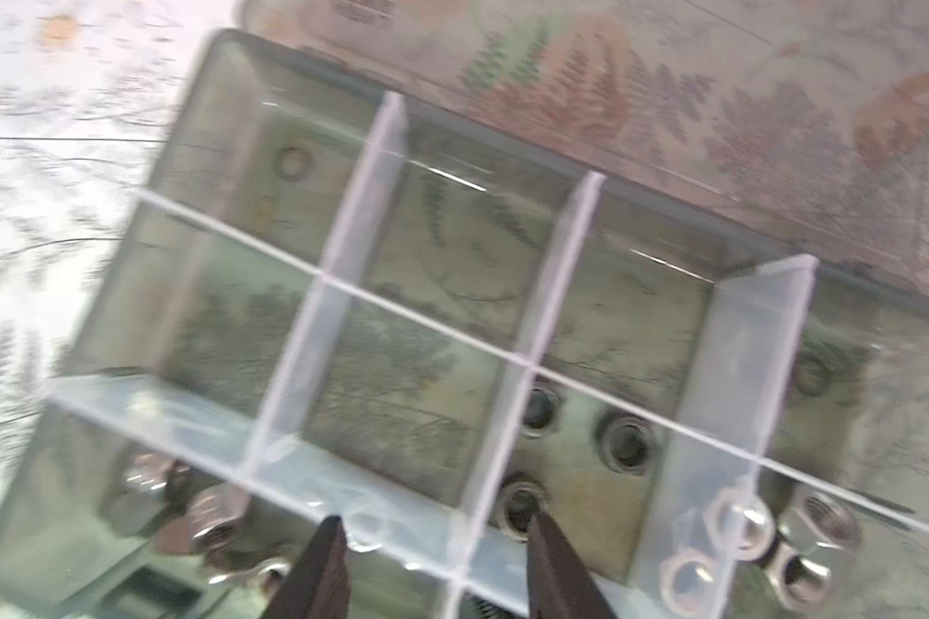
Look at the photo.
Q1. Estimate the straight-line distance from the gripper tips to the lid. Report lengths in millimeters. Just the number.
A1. 254

